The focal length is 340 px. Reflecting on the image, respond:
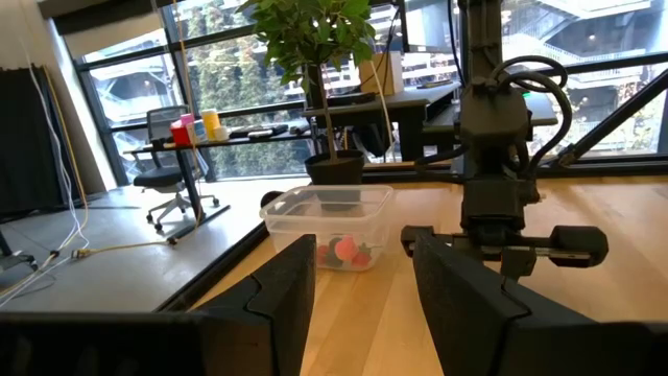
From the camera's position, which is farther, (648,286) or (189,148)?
(189,148)

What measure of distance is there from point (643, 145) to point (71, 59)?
5291mm

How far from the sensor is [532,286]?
37.4cm

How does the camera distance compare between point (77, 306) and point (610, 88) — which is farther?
point (610, 88)

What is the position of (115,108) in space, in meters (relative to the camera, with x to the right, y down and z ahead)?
(-2.509, -0.942, 3.788)

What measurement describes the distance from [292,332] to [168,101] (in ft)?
13.36

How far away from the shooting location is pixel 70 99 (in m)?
3.61

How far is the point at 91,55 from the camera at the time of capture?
3.67 metres

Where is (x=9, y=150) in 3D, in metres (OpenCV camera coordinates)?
(-3.367, -0.416, 3.446)

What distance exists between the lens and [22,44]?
11.192ft

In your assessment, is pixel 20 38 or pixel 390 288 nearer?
pixel 390 288

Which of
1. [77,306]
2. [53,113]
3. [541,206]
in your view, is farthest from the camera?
[53,113]

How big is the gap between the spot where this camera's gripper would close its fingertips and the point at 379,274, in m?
0.35

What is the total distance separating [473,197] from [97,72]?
4.56m

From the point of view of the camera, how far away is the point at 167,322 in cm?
3.6

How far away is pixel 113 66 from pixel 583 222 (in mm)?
4431

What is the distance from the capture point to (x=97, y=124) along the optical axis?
3889 millimetres

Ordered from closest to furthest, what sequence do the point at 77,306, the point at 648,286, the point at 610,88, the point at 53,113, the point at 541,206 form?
1. the point at 648,286
2. the point at 541,206
3. the point at 77,306
4. the point at 610,88
5. the point at 53,113

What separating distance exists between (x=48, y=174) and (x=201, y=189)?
1681mm

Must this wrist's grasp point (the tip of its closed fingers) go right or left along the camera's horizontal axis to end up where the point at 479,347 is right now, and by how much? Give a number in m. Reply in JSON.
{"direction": "right", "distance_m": 0.018}

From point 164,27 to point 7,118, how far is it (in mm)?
1851

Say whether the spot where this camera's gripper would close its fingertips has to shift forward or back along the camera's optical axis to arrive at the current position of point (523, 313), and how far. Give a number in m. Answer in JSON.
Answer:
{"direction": "back", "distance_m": 0.050}

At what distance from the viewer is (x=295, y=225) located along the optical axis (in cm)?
44.6

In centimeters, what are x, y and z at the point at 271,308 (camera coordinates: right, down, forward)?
(-1.2, 2.1, 6.1)

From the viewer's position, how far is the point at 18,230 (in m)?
3.45

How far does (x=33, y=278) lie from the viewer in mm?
2413

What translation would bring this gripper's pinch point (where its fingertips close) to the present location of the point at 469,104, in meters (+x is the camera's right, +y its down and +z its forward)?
(0.128, -0.110, 0.243)
